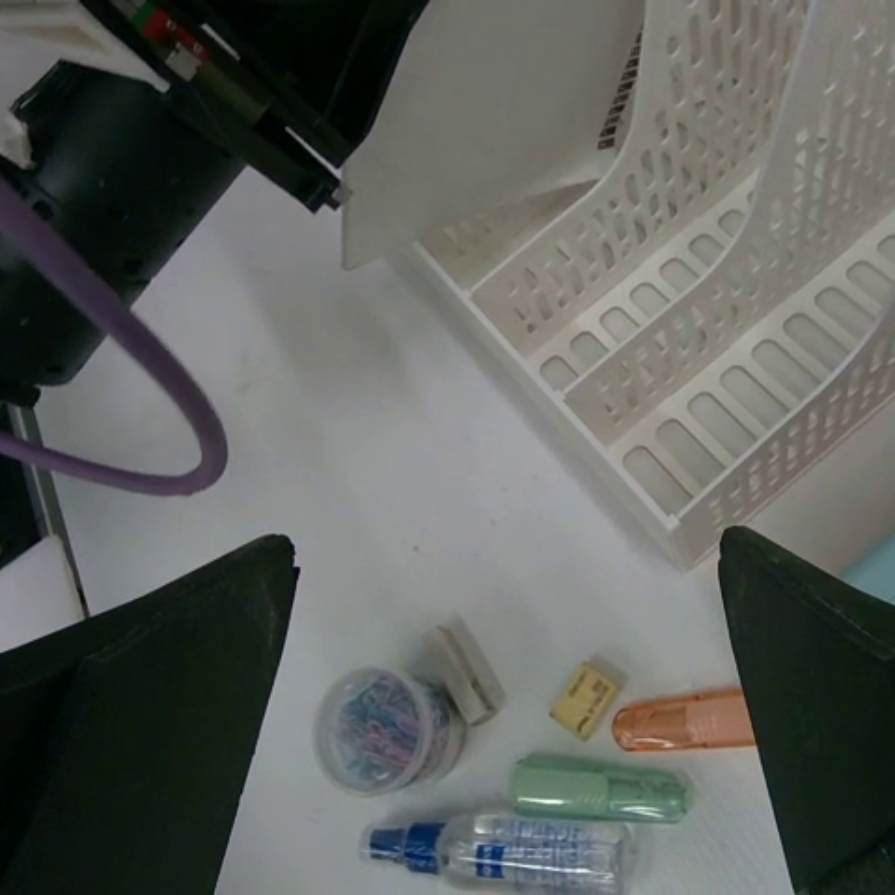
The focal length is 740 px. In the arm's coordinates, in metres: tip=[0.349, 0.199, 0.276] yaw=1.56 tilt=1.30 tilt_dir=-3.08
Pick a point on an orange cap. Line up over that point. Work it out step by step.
Orange cap: pixel (707, 718)
Where the gripper would land: (645, 686)
Offset right in the image ≈ 0.029 m
Offset up in the image ≈ -0.017 m
Image right, in the arm's axes = (cos(yaw), sin(yaw)) = (cos(1.56), sin(1.56)) = (0.011, 1.000)
Image up, in the arm's axes = (-sin(yaw), cos(yaw)) = (-1.000, 0.011)
Move = offset right × image right + offset up × image up = 0.029 × (0.011, 1.000) + (-0.017) × (-1.000, 0.011) = (0.017, 0.029) m
Target = tip + move = (0.349, 0.199) + (0.017, 0.029) = (0.366, 0.228) m
Length of the move = √(0.017² + 0.029²) = 0.034 m
Lined up already (within 0.02 m)? 0.034 ≥ 0.02, so no
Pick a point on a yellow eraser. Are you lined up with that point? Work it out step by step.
Yellow eraser: pixel (592, 690)
Where the gripper would land: (645, 686)
Offset right in the image ≈ -0.025 m
Offset up in the image ≈ -0.001 m
Image right, in the arm's axes = (cos(yaw), sin(yaw)) = (cos(1.56), sin(1.56)) = (0.011, 1.000)
Image up, in the arm's axes = (-sin(yaw), cos(yaw)) = (-1.000, 0.011)
Move = offset right × image right + offset up × image up = -0.025 × (0.011, 1.000) + (-0.001) × (-1.000, 0.011) = (0.001, -0.025) m
Target = tip + move = (0.349, 0.199) + (0.001, -0.025) = (0.350, 0.174) m
Length of the move = √(0.001² + (-0.025)²) = 0.025 m
Lined up (within 0.02 m)? 0.025 ≥ 0.02, so no
